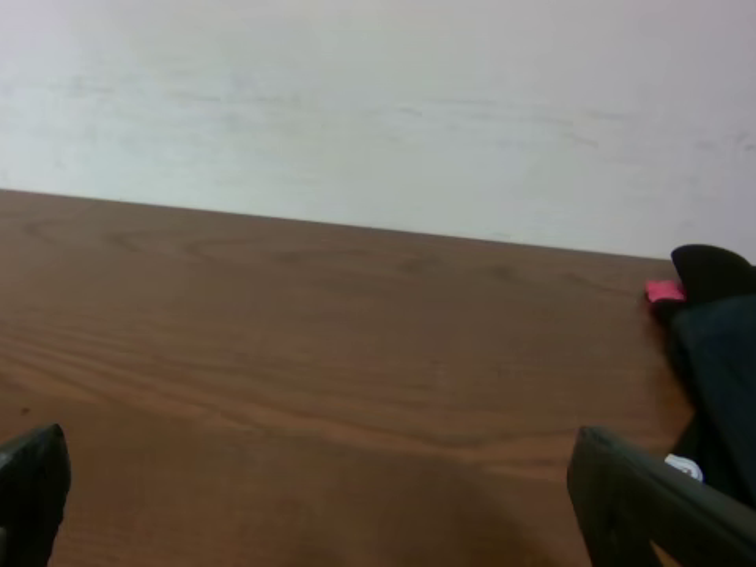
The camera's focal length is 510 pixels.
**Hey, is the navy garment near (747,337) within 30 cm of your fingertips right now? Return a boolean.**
False

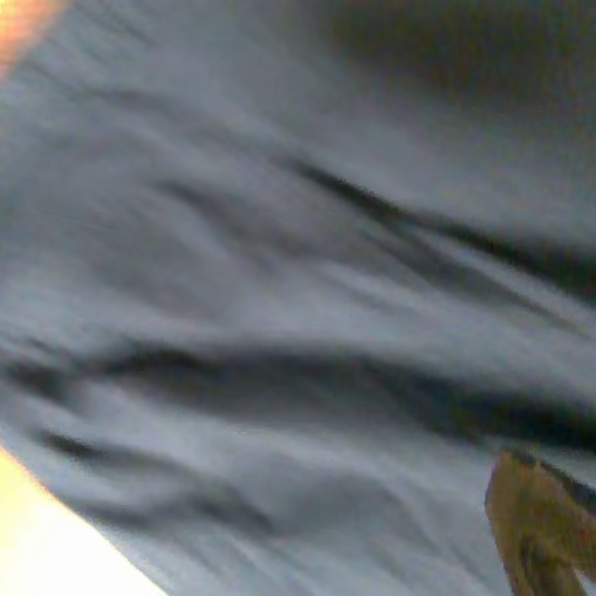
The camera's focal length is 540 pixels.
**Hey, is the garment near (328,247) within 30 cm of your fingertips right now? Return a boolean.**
True

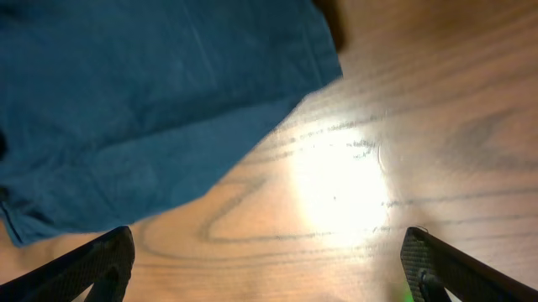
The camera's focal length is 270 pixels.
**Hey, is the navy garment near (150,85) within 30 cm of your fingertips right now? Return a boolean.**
True

